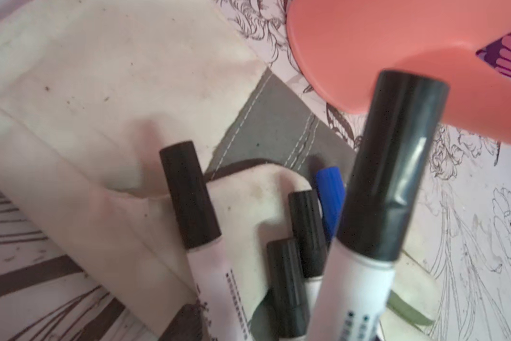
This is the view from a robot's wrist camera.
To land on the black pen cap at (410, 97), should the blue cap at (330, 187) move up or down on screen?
Up
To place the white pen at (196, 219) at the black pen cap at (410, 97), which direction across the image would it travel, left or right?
Right
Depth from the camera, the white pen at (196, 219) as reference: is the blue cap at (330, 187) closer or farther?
Farther
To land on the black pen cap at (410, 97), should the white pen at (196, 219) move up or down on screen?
Up
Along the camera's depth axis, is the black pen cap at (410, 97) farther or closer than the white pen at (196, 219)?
Closer
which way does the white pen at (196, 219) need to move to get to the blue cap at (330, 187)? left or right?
Right
